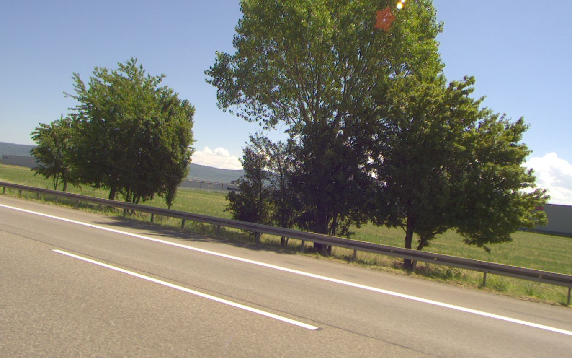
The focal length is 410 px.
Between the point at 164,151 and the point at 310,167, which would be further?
the point at 164,151

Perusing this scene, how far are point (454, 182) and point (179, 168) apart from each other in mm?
16972

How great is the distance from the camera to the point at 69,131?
112 feet

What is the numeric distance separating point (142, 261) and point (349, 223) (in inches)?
482

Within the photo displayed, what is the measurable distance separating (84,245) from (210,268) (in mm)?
3404

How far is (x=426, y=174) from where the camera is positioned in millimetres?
16675

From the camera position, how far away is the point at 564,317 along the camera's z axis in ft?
27.7

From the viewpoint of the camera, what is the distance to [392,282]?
10.2 meters

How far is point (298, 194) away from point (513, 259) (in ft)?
86.2

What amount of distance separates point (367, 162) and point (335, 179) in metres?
2.08

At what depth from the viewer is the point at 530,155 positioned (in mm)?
17383

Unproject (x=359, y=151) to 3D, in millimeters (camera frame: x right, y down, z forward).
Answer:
(3289, -1158, 18645)

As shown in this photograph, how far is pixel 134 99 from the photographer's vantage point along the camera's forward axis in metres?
29.6

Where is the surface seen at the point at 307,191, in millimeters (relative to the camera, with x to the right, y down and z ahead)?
(969, 546, 18547)

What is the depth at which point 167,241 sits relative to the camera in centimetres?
1265

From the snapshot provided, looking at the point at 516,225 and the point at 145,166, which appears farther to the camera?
the point at 145,166

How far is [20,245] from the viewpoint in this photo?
8781 mm

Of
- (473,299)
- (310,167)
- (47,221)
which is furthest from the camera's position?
(310,167)

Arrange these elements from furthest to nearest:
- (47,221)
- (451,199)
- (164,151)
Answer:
1. (164,151)
2. (451,199)
3. (47,221)

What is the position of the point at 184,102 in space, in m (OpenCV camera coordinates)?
(-7.31, -5.30, 30.25)

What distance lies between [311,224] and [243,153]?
218 inches

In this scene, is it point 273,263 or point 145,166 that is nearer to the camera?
point 273,263

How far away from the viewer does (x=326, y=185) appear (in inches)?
711
